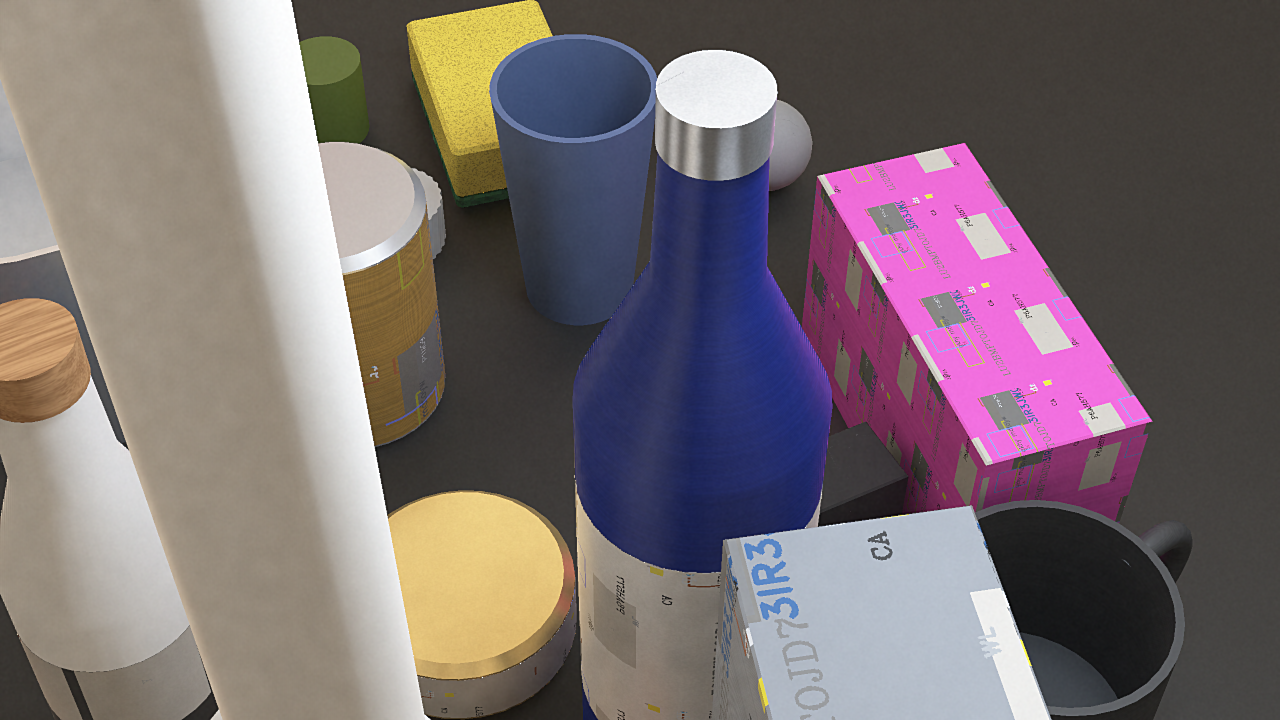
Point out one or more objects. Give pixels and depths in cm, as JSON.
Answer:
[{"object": "cup", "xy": [575, 178], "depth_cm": 73.9}, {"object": "cylinder", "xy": [335, 89], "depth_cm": 86.3}]

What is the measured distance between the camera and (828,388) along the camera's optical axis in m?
0.539

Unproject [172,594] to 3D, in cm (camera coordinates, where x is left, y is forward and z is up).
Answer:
(14.0, 55.5, -7.0)

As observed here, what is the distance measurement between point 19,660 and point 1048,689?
385 mm

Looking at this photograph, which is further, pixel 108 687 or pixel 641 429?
pixel 108 687

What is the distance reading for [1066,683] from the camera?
68.8 centimetres

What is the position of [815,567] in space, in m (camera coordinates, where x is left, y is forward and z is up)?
(-0.046, 0.481, -0.054)

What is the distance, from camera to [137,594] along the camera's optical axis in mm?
544

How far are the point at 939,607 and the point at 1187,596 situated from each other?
11.14 inches

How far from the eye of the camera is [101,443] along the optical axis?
1.703 feet

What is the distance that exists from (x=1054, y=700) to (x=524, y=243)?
0.942 feet

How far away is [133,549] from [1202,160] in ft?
1.857

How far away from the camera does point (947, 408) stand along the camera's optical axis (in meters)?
0.662

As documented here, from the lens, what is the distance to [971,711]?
17.81 inches

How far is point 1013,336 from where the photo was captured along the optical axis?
679mm

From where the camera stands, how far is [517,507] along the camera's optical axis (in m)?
0.703

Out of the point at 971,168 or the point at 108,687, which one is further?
the point at 971,168

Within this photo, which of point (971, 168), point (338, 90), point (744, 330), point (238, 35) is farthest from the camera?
point (338, 90)
